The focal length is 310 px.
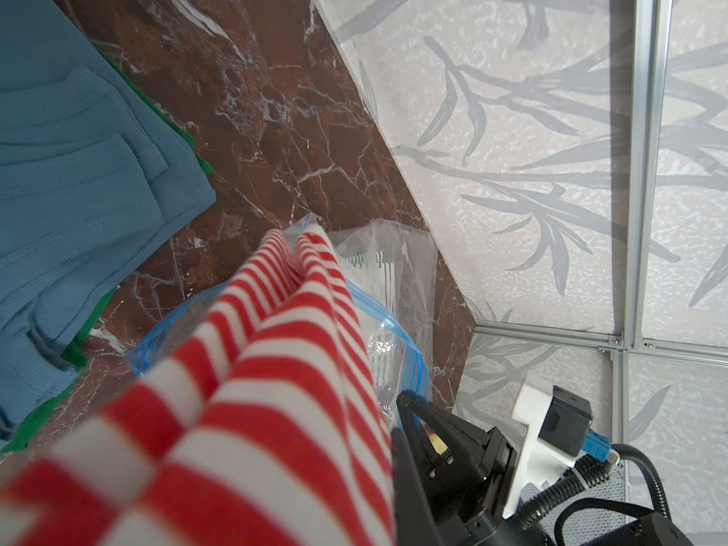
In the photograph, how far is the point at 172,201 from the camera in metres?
0.300

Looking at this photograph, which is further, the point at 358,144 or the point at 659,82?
the point at 358,144

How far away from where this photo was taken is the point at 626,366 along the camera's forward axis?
69.4 centimetres

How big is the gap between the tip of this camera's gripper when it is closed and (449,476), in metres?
0.188

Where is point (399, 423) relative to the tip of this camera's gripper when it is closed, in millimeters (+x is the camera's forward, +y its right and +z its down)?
(198, 29, 85)

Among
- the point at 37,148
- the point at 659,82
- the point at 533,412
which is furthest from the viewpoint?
the point at 659,82

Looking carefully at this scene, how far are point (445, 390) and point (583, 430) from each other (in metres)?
0.642

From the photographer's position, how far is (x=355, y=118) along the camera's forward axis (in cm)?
51.7

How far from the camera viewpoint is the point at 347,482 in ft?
0.232

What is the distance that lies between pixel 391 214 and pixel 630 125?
0.386 meters

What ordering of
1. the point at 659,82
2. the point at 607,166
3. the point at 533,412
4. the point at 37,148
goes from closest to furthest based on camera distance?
1. the point at 533,412
2. the point at 37,148
3. the point at 659,82
4. the point at 607,166

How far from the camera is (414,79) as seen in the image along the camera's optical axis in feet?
1.657

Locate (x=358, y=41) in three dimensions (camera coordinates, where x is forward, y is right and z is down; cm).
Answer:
(49.8, -0.7, -35.4)

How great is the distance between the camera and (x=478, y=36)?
0.421 meters

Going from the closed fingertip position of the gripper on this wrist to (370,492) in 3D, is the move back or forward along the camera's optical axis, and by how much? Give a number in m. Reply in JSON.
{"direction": "back", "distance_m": 0.023}

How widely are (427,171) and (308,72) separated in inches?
11.53

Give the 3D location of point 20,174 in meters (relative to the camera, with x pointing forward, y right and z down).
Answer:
(0.226, -0.237, -0.064)

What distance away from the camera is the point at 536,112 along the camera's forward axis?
45.9 cm

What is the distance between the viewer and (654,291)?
597mm

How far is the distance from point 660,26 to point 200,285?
21.86 inches

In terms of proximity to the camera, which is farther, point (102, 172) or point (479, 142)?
point (479, 142)

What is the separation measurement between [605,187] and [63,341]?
707 millimetres

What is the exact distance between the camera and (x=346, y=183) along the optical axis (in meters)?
0.506

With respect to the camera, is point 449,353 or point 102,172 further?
point 449,353

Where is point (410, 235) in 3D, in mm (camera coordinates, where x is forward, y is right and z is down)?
(647, 100, -75)

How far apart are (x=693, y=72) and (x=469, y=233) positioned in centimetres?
41.9

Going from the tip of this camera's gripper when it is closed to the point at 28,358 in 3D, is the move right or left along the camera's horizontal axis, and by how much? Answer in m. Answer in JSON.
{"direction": "left", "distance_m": 0.233}
